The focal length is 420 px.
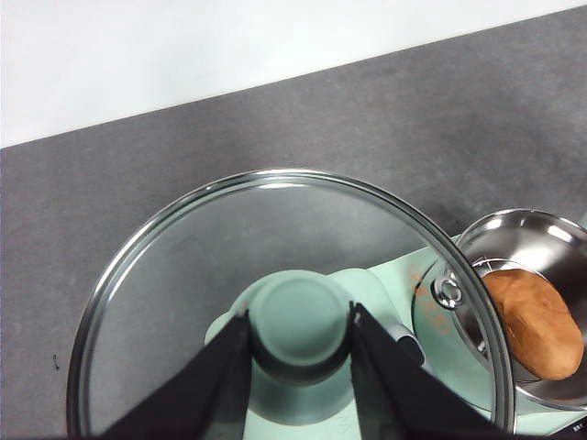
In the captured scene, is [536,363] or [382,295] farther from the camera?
[382,295]

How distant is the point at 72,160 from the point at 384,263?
39.0 centimetres

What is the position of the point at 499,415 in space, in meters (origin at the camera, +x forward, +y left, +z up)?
(0.143, -0.068, -0.067)

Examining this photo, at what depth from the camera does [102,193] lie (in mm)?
491

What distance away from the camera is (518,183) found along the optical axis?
541mm

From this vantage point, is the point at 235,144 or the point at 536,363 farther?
the point at 235,144

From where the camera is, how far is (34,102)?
473 mm

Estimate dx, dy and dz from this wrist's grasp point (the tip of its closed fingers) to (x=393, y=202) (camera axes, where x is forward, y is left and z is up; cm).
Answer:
(5.2, -3.8, 3.7)

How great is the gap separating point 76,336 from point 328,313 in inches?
3.78

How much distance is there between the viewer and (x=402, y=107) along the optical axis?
586 millimetres

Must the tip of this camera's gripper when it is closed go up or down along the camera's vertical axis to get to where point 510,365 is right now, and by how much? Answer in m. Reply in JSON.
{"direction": "down", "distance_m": 0.021}

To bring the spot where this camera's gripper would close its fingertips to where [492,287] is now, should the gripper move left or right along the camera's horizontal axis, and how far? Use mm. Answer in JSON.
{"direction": "right", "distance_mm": 153}

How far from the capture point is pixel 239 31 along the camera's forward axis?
499mm

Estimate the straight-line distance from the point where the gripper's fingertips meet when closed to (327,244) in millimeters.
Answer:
329

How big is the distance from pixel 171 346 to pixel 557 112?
60.1cm

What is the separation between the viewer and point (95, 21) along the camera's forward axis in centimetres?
42.1

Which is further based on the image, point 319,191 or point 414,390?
point 319,191

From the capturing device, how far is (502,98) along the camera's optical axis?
23.91 inches

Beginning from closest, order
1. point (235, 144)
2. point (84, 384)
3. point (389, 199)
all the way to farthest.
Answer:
1. point (84, 384)
2. point (389, 199)
3. point (235, 144)

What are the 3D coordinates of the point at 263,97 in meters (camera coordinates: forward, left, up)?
(0.577, 0.051, 0.170)

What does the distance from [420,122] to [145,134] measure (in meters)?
0.367

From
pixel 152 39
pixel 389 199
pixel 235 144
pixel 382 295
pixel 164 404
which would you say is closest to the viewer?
pixel 164 404

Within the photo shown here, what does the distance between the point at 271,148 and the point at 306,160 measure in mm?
48

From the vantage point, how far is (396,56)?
2.076 feet

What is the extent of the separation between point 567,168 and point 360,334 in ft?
1.895

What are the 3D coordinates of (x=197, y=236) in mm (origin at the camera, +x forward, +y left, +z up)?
(178, 44, -7)

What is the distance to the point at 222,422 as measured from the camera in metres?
0.089
